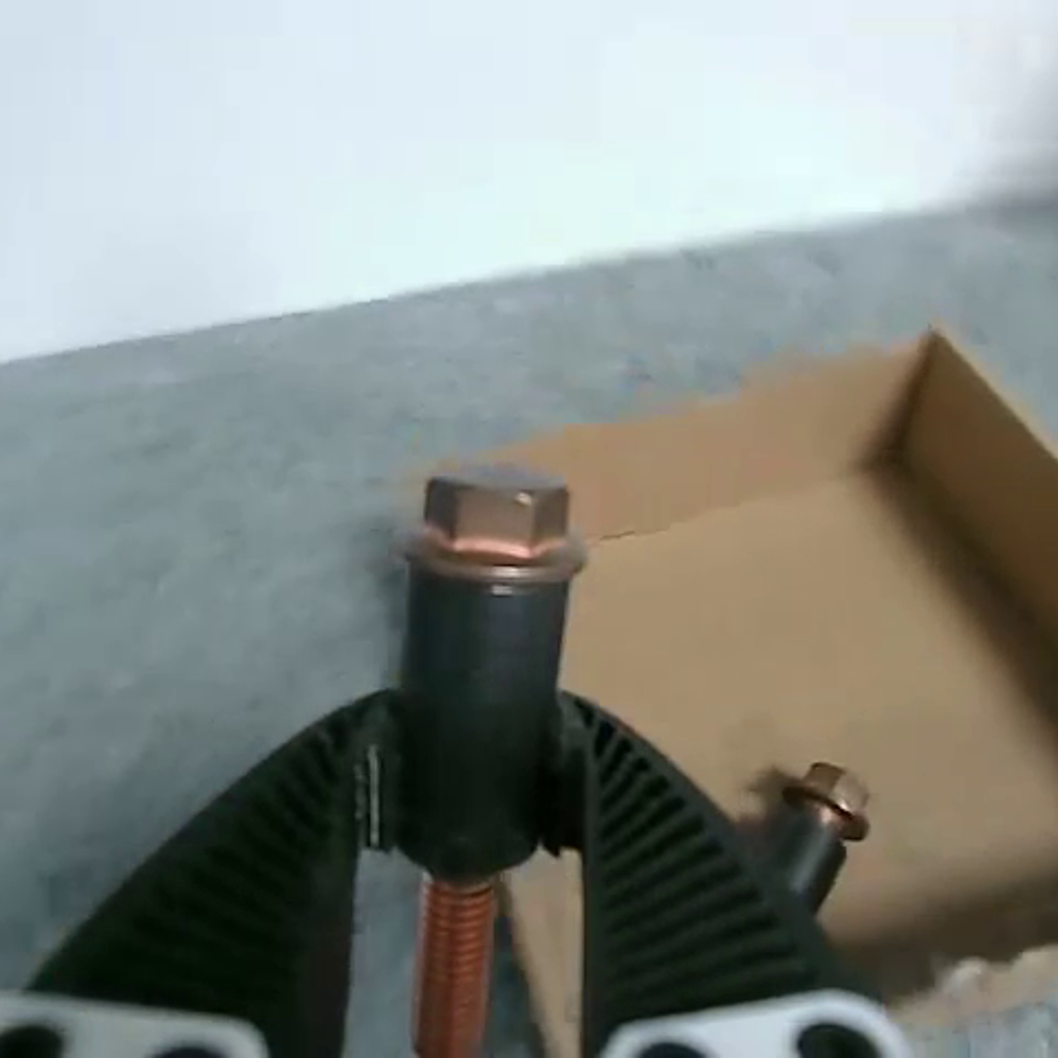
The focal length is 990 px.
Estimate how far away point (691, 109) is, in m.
0.366
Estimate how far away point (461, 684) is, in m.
0.104
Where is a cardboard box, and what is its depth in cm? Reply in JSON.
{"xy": [854, 571], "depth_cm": 28.4}
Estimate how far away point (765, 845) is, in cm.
22.5
